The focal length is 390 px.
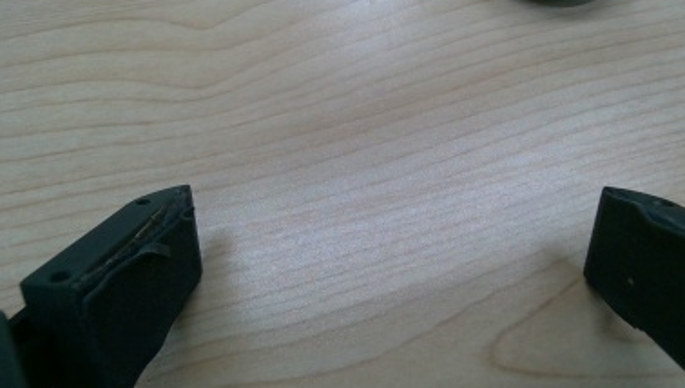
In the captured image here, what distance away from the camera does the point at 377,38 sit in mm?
126

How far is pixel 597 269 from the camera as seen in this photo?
8.6 centimetres

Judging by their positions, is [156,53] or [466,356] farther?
[156,53]

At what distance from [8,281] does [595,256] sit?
0.451 ft

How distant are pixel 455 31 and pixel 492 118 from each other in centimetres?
3.5

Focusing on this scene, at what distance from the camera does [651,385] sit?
3.27 inches

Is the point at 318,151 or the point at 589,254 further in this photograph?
the point at 318,151

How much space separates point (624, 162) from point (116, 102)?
5.76 inches

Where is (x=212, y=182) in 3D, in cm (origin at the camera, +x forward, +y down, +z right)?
(10.6, -0.3, -3.5)

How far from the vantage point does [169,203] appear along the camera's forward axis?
3.04 inches

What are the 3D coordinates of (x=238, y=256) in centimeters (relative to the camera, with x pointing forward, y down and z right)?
(9.8, 1.5, -2.6)

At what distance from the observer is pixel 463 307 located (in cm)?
9.1

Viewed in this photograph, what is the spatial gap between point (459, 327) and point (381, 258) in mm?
24

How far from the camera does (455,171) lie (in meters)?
0.106

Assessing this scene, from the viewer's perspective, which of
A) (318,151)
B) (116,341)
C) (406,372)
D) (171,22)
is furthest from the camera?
(171,22)

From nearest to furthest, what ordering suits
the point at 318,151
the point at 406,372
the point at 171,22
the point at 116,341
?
1. the point at 116,341
2. the point at 406,372
3. the point at 318,151
4. the point at 171,22

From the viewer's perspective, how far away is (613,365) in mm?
85

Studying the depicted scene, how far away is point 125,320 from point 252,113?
0.068 metres

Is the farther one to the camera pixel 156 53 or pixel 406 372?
pixel 156 53

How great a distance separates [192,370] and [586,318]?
3.55 inches

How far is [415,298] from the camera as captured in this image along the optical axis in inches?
3.63

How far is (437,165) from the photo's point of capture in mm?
106

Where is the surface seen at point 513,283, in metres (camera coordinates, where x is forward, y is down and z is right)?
(0.093, 0.021, 0.041)
